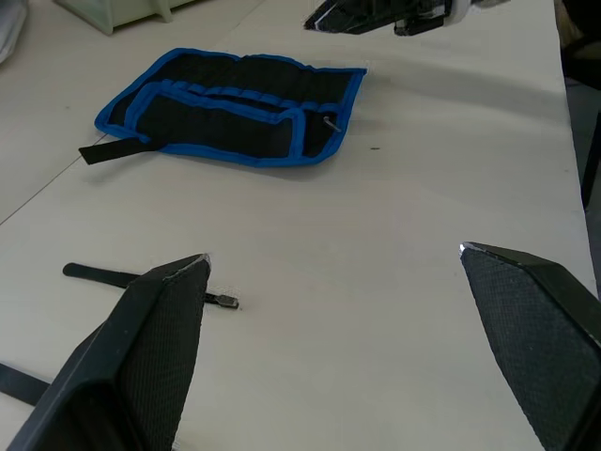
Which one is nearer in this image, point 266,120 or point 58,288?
point 58,288

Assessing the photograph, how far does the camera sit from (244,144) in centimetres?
31.7

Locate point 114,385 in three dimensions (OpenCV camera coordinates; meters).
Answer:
(-0.028, 0.024, 0.056)

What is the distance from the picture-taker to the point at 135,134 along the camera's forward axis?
322 millimetres

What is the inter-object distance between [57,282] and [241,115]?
0.20 metres

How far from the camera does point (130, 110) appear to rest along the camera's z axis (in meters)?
0.33

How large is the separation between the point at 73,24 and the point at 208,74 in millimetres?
268

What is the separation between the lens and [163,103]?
1.133 feet

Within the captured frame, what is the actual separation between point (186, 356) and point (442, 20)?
1.159 feet

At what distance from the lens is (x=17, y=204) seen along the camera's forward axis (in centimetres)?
28.1

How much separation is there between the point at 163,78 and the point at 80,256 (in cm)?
21.0

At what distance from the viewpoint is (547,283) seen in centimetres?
7.0

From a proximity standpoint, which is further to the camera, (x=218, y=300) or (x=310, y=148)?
(x=310, y=148)

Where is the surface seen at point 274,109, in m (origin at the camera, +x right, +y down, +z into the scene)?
(-0.024, -0.108, 0.344)

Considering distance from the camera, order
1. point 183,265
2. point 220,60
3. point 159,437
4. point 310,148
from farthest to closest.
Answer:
point 220,60 > point 310,148 > point 183,265 > point 159,437

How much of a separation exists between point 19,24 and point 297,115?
1.184 feet

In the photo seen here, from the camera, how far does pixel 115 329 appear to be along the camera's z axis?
0.06 metres

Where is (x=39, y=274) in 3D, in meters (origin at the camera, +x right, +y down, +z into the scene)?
(-0.171, 0.032, 0.240)

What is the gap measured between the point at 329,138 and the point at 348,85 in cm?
9.2

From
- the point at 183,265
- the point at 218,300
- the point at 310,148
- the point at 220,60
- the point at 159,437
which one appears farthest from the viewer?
the point at 220,60

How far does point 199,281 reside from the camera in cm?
9.5

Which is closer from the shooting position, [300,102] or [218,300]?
[218,300]

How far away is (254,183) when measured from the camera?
0.30 m
